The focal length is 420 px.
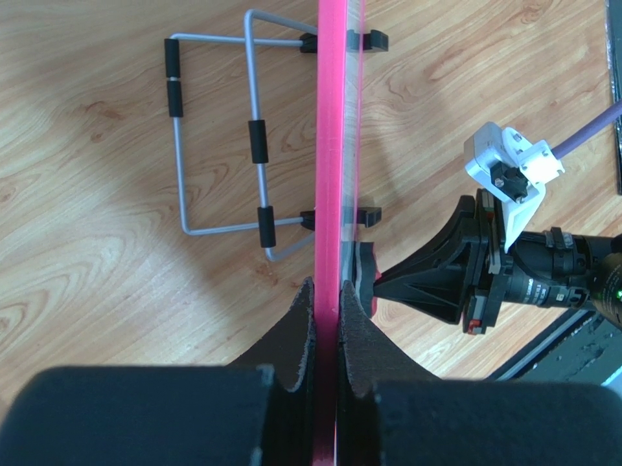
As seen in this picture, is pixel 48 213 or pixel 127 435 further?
pixel 48 213

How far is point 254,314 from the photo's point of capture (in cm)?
39.1

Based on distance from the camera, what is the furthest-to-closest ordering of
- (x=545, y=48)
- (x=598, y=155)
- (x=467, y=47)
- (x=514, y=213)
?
(x=598, y=155), (x=545, y=48), (x=467, y=47), (x=514, y=213)

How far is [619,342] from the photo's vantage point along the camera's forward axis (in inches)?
23.02

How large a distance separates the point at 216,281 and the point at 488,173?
0.783ft

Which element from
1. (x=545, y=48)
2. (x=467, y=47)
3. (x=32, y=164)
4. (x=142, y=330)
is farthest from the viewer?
(x=545, y=48)

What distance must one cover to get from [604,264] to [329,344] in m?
0.251

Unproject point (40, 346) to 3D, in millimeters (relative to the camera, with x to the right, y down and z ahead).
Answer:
(-212, 89, 336)

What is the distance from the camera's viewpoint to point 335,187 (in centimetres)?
10.2

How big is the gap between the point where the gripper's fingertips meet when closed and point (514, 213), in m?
0.180

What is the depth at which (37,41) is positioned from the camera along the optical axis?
295 mm

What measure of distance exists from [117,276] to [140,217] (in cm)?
5.1

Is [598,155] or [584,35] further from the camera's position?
[598,155]

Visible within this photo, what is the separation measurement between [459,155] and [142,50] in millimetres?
306

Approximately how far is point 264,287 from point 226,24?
0.221 meters

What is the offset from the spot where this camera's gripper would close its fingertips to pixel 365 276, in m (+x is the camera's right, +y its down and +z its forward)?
(0.041, 0.017, 0.207)

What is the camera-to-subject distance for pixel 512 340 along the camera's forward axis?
1.694ft

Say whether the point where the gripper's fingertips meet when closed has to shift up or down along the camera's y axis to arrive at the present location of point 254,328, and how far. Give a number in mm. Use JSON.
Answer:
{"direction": "down", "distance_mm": 69}

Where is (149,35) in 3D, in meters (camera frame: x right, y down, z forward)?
(-0.119, -0.146, 0.316)

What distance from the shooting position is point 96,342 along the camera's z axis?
35.0 centimetres

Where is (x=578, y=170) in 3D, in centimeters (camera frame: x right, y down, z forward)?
(32.4, -7.6, 49.1)

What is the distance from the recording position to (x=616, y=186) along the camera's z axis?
20.44 inches

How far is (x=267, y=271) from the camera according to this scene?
386 mm

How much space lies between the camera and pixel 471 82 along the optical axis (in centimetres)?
41.6

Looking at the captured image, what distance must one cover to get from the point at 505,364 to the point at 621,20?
1.405 feet

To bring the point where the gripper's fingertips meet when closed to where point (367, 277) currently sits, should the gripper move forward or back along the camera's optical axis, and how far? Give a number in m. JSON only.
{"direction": "forward", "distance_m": 0.209}
